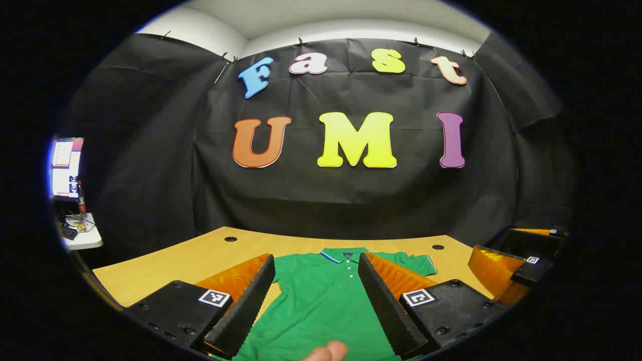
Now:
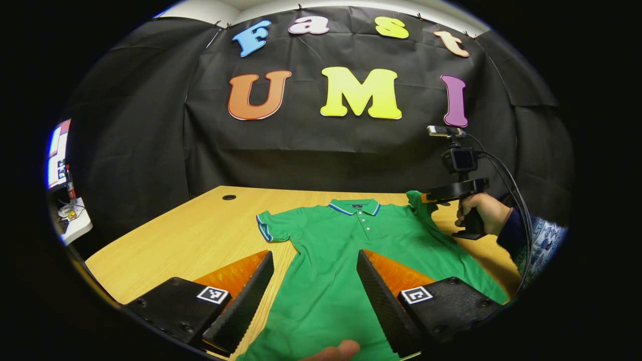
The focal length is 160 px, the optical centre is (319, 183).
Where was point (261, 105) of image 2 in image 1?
[262, 153]
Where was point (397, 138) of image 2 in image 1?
[392, 187]
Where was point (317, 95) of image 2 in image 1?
[315, 143]
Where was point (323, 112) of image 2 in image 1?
[319, 163]
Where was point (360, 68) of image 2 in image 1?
[357, 112]
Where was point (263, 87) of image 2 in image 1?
[264, 134]
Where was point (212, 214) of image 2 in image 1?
[213, 253]
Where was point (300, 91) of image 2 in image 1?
[298, 139]
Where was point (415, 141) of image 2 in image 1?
[408, 189]
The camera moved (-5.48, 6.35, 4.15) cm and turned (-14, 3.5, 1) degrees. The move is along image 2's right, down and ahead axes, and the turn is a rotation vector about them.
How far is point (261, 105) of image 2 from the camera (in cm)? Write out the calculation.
Match in image 1: (262, 153)
Lens distortion: too large to triangulate
Depth ≈ 55.9 cm
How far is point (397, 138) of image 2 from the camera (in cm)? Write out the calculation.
Match in image 1: (392, 187)
Lens distortion: too large to triangulate
Depth ≈ 55.2 cm
